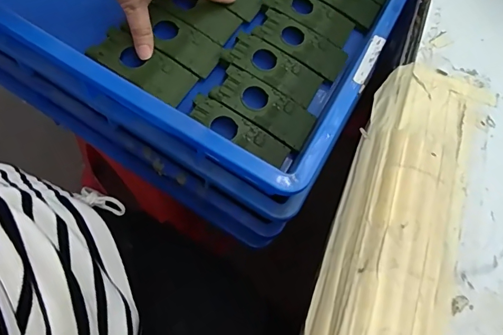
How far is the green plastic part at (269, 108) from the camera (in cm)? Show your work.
Endpoints: (223, 80), (308, 135)
Physical size ≈ 10.1 cm
Size in pixels = √((308 − 223)² + (135 − 80)²) = 101 px
Focal length ≈ 410 px
Depth = focal length × physical size / size in pixels = 410 × 10.1 / 101 = 41.0 cm
